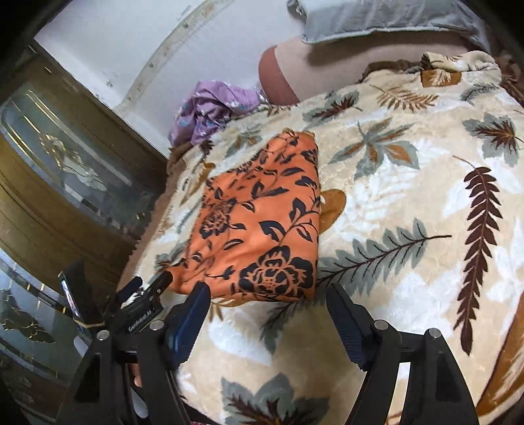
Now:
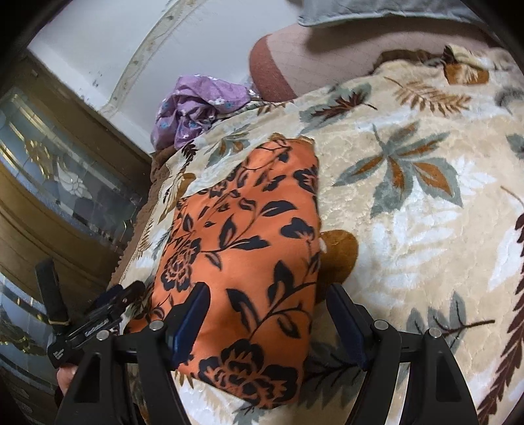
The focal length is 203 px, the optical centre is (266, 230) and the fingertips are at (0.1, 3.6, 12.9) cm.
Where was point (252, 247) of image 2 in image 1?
[277, 193]
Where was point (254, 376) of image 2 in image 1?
[284, 266]
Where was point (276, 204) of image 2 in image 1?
[290, 169]
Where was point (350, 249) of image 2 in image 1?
[341, 199]
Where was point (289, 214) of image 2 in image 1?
[299, 174]
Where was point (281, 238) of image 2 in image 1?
[295, 186]
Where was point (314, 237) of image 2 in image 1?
[316, 188]
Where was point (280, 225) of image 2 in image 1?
[294, 180]
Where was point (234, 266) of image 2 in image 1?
[264, 207]
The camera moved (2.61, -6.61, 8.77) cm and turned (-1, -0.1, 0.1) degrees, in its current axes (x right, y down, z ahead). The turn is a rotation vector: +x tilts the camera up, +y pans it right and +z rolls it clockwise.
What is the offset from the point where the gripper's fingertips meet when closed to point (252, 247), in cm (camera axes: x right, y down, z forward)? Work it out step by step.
In image 1: (277, 193)
Lens distortion: small
Corrected for the turn = (277, 193) rotated by (1, 0.1, -0.1) degrees = (277, 189)
Shift in y = 189 - 247 = -58 px
Pixels from centre = 189 - 230 = -41 px
Depth = (focal length × move down - pixels from centre × move ahead) / shift = (203 × (-6.61) - (-41) × 8.77) / (-58) = (-1341.83 - (-359.57)) / (-58) = -982.26 / (-58) = 16.9 cm
Right of the camera = (x - centre x) × depth / focal length = (252 - 266) × 16.9 / 203 = -1.2 cm
Down from the camera = (y - centre y) × depth / focal length = (247 - 230) × 16.9 / 203 = 1.4 cm
Offset = (right, down, depth) - fingertips = (-1.2, 1.4, 16.9) - (0.1, 3.6, 12.9) = (-1.3, -2.2, 4.0) cm
Between the fingers? no
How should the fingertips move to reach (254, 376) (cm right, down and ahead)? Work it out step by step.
In image 1: (284, 266)
Lens distortion: too large to triangulate
Estimated depth ≈ 11.0 cm
Right of the camera ≈ -0.8 cm
Down from the camera ≈ 9.8 cm
Offset = (right, down, depth) - fingertips = (-0.8, 9.8, 11.0) - (0.1, 3.6, 12.9) = (-0.9, 6.2, -1.9) cm
Between the fingers? no
